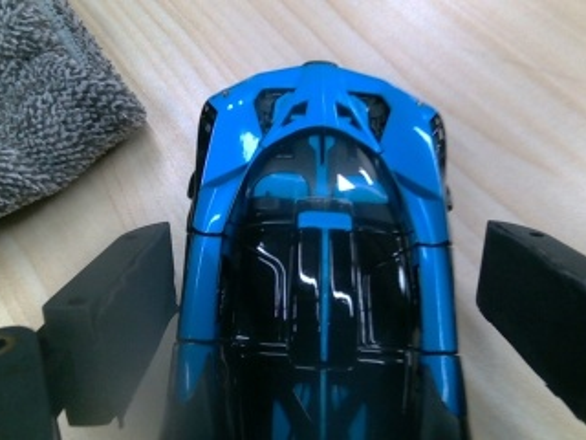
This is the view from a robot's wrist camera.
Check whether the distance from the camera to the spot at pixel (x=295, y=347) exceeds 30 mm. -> Yep
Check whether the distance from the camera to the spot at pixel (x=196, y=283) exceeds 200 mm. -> Nope
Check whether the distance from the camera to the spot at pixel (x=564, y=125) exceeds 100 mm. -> Yep
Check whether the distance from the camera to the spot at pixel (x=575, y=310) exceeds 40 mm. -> Yep
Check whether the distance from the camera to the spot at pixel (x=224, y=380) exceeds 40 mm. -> Yep
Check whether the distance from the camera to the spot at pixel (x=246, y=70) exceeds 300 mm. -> Nope
